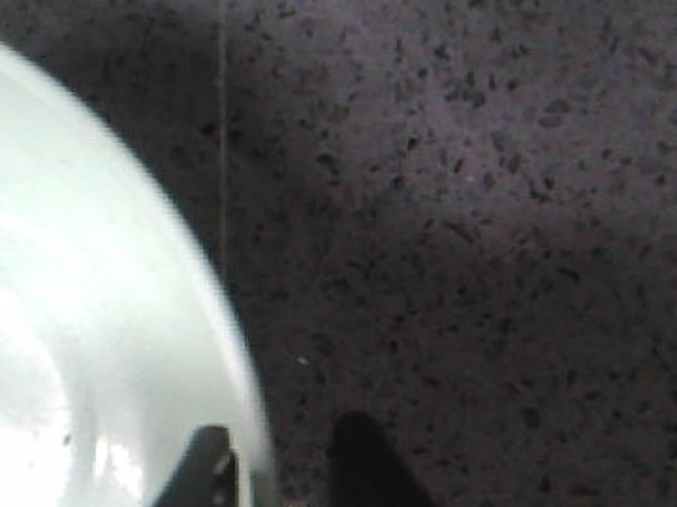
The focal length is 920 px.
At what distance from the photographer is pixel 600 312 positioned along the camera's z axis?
15.8 cm

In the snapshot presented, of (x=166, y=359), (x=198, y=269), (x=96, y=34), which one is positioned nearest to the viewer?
(x=198, y=269)

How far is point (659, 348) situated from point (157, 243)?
0.283 ft

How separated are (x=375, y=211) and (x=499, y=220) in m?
0.021

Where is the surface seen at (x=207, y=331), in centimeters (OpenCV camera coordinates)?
(-1.7, 1.0, 11.8)

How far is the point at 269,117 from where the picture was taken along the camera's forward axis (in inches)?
6.35

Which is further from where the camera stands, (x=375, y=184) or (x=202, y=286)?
(x=375, y=184)

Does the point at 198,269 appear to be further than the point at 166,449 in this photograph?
No

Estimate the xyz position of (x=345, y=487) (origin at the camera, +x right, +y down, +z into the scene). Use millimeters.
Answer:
(1, 24, 97)

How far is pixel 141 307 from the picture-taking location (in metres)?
0.144

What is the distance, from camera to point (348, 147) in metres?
0.160

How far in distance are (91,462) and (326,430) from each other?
41mm

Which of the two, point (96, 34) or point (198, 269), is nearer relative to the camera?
point (198, 269)

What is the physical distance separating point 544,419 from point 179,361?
0.062 m

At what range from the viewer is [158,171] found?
162 mm

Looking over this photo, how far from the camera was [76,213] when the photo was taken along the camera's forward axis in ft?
0.453

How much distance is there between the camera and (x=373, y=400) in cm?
16.0

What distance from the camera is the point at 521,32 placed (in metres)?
0.159

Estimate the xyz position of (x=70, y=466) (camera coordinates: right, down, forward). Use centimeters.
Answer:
(-4.6, 3.7, 15.7)

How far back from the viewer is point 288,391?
161mm

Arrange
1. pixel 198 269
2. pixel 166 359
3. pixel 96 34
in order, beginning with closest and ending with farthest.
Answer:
pixel 198 269
pixel 166 359
pixel 96 34

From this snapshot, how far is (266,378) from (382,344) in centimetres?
2.1
